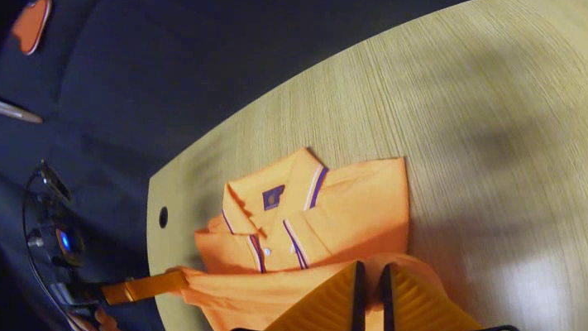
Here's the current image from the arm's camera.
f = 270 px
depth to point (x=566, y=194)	11.4 cm.
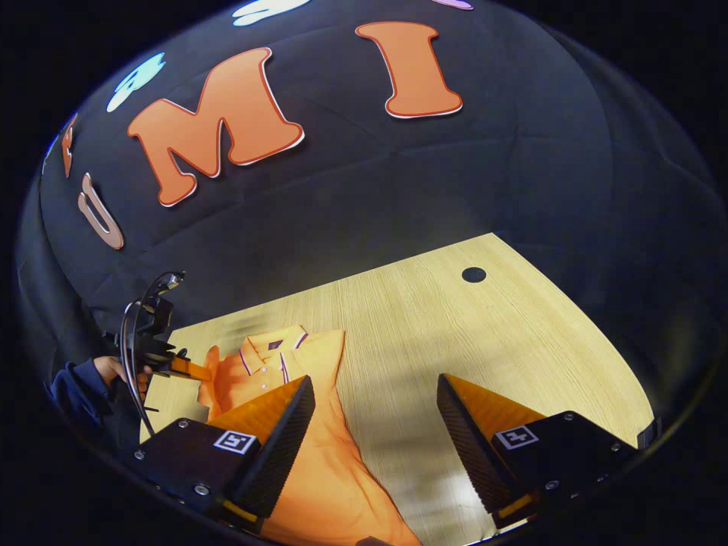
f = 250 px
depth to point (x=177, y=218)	41.4 cm.
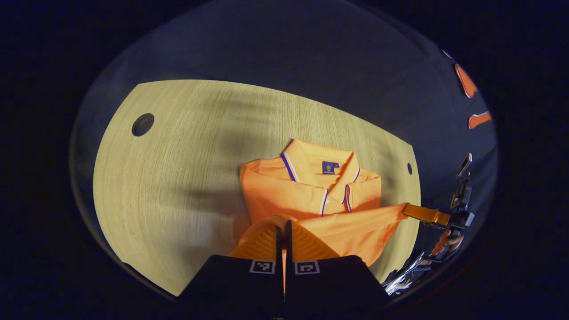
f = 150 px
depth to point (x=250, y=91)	27.6 cm.
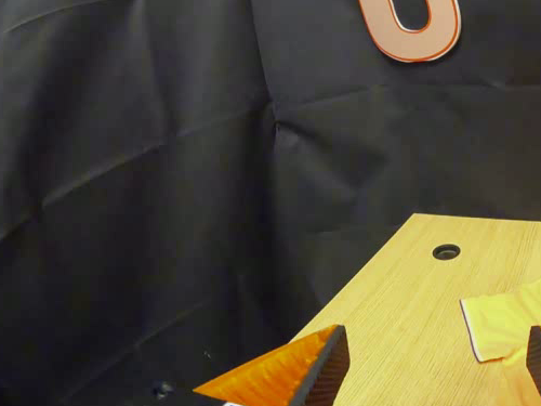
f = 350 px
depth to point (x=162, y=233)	72.1 cm.
